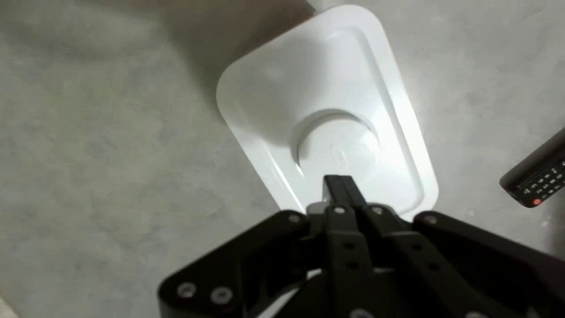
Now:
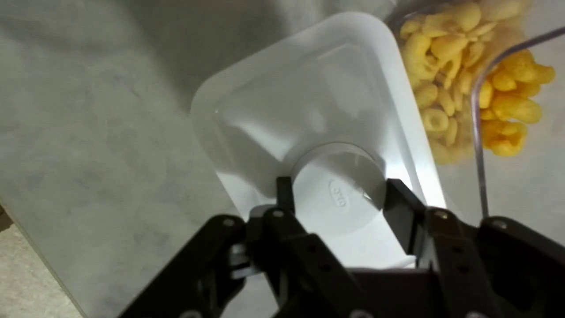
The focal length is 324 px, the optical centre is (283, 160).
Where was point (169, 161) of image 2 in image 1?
[91, 193]
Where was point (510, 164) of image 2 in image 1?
hidden
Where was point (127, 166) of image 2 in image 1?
[55, 201]
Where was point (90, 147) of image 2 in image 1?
[20, 187]
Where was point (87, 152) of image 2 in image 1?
[18, 192]
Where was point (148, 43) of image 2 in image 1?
[51, 93]
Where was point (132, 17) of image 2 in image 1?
[33, 74]
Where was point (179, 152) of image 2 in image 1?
[98, 183]
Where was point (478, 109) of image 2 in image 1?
hidden
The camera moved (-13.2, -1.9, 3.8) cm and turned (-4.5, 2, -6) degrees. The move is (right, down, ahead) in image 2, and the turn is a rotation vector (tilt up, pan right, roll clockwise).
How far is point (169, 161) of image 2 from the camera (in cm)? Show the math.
Match in image 1: (91, 193)
Lens distortion: small
With the camera's turn undone = (91, 193) rotated by (4.5, -2, 6) degrees = (75, 147)
Parallax in x = 75 - 169 = -94 px
Pixels from centre = 75 - 283 = -208 px
Depth = (focal length · move right - pixels from centre · move ahead) / parallax = (324 · (-13.2) - (-208) · 3.8) / (-94) = (-4276.8 - (-790.4)) / (-94) = -3486.4 / (-94) = 37.1 cm
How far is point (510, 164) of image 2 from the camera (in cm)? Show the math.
Match in image 1: hidden, so can't triangulate
Depth ≈ 37.4 cm
